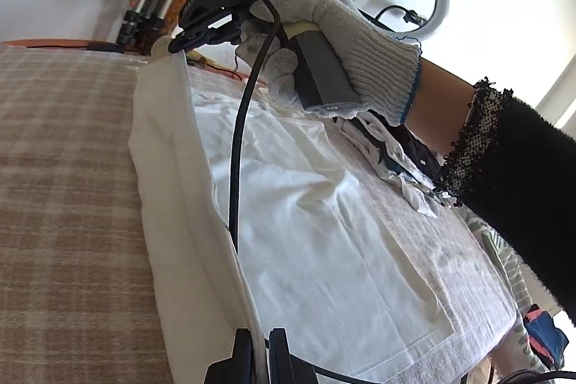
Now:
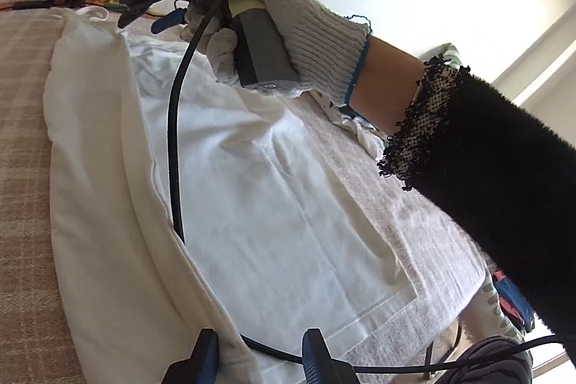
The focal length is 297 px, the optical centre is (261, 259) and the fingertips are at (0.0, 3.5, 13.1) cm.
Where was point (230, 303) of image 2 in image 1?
[317, 332]
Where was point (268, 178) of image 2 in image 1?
[336, 232]
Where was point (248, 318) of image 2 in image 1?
[329, 343]
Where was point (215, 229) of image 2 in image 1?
[302, 274]
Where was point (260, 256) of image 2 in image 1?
[335, 296]
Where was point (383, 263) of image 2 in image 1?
[426, 304]
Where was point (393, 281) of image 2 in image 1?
[434, 319]
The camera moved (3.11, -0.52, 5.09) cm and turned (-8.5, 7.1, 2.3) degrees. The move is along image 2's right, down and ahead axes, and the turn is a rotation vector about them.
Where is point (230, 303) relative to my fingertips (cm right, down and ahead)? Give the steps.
Same point in image 1: (317, 332)
Lens distortion: small
With the camera's turn undone = (317, 332) rotated by (8.5, -7.1, -2.3) degrees = (281, 284)
Shift in x = 281 − 230 = 51 px
Pixels from centre = 281 − 261 = 20 px
Depth = (focal length × move right − pixels from centre × move ahead) / shift = (297 × 3.11 − 20 × 5.09) / 51 = (923.67 − 101.8) / 51 = 821.87 / 51 = 16.1 cm
Right of the camera = (x − centre x) × depth / focal length = (230 − 261) × 16.1 / 297 = -1.7 cm
Down from the camera = (y − centre y) × depth / focal length = (303 − 259) × 16.1 / 297 = 2.4 cm
From the fingertips = (right, down, depth) − fingertips = (-1.7, 2.4, 16.1) − (0.0, 3.5, 13.1) = (-1.7, -1.1, 3.0) cm
Between the fingers? no
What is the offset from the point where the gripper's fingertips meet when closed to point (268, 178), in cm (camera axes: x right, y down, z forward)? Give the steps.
Same point in image 1: (336, 232)
Lens distortion: too large to triangulate
Depth ≈ 23.6 cm
Right of the camera ≈ 0.6 cm
Down from the camera ≈ -6.6 cm
From the fingertips = (right, down, depth) − fingertips = (0.6, -6.6, 23.6) − (0.0, 3.5, 13.1) = (0.6, -10.1, 10.5) cm
Between the fingers? no
